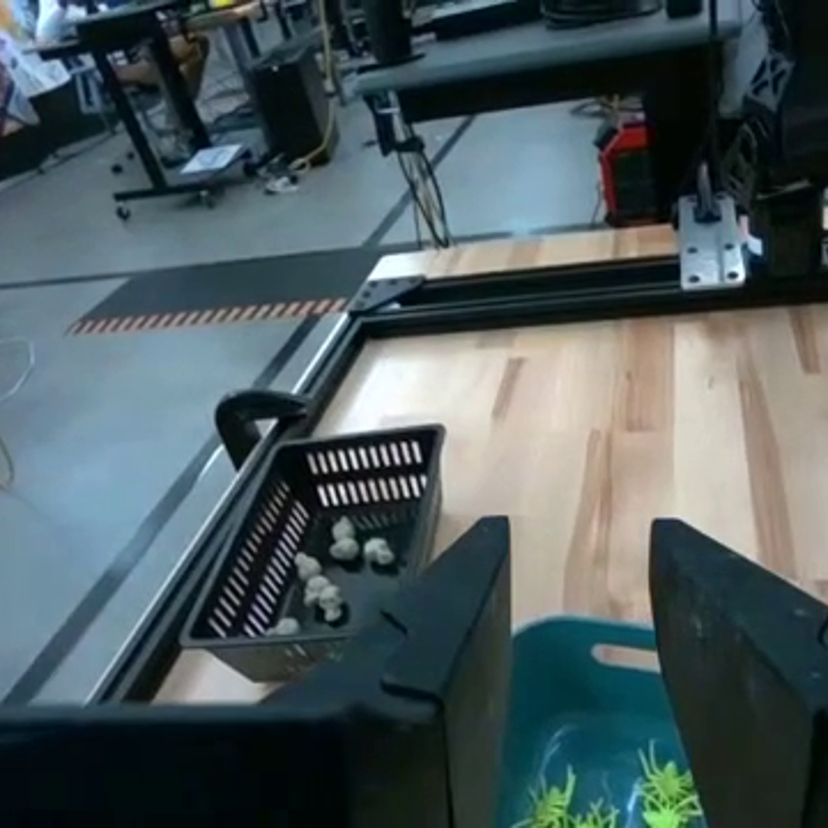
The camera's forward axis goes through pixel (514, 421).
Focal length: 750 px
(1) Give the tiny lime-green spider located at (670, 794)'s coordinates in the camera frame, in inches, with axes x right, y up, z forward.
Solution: (2.4, -5.9, 11.6)
